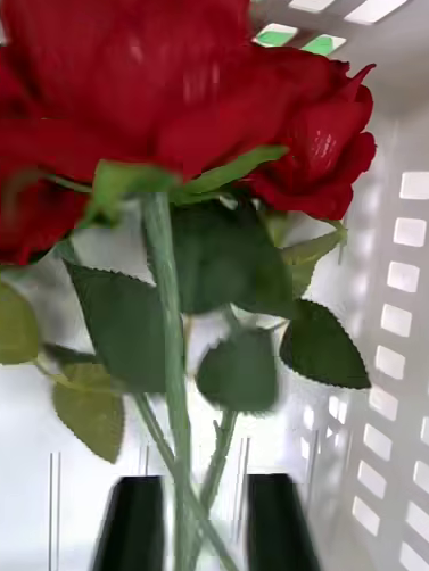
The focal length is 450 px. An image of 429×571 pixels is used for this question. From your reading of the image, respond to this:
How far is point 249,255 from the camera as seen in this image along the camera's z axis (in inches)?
6.70

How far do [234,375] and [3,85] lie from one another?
0.411ft

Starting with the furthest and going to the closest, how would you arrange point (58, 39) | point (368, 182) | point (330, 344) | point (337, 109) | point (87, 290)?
1. point (368, 182)
2. point (330, 344)
3. point (337, 109)
4. point (87, 290)
5. point (58, 39)

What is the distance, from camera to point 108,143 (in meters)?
0.11

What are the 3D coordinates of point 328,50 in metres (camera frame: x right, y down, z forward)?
(0.055, -0.114, 0.212)

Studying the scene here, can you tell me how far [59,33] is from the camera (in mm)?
99

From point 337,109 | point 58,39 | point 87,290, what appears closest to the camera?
point 58,39

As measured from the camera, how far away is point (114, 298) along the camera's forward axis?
0.13m

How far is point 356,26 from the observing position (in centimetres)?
18.8

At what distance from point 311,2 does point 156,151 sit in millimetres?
107

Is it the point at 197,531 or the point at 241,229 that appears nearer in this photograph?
the point at 241,229

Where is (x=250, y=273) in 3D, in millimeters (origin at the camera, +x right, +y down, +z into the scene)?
(14, -5, 170)

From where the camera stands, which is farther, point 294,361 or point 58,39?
point 294,361

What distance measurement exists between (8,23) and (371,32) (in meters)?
0.16

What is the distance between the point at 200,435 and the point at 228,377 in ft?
0.32

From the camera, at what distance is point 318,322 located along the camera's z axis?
20.8cm

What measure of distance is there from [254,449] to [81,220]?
7.42 inches

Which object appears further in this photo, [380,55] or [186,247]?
[380,55]

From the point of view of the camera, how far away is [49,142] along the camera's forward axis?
115 mm

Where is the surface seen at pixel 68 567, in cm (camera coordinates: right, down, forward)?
(-8.2, 15.8, 25.3)

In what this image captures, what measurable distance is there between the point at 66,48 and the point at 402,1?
0.14 metres

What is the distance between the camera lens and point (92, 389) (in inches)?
8.73

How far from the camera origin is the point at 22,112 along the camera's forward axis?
113 mm
